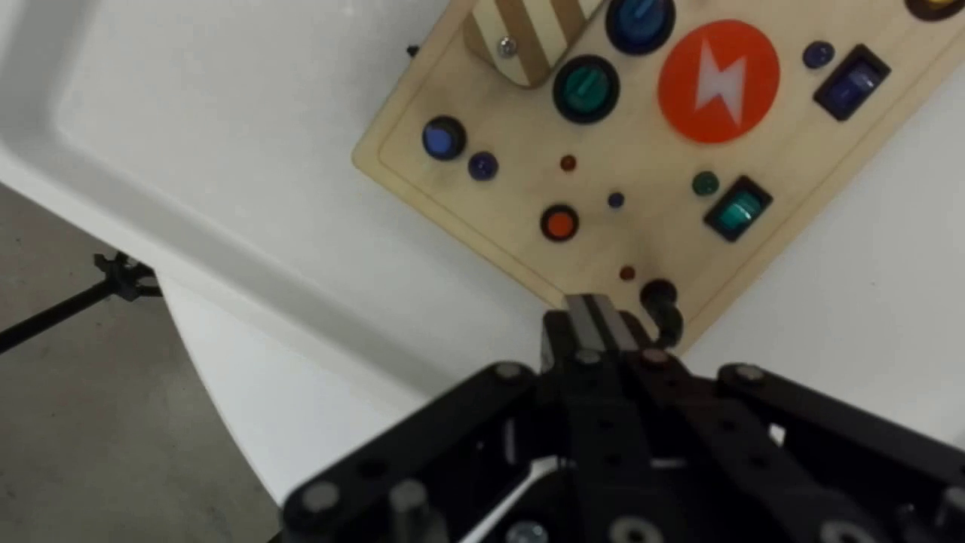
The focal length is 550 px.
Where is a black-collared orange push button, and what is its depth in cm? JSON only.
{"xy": [560, 224], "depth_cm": 19.9}
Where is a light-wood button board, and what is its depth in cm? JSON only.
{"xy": [513, 208], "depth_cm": 20.3}
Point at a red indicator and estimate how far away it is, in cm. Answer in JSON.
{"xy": [628, 274], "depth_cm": 20.8}
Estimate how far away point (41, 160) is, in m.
0.22
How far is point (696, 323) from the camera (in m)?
0.21
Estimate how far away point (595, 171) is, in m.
0.20
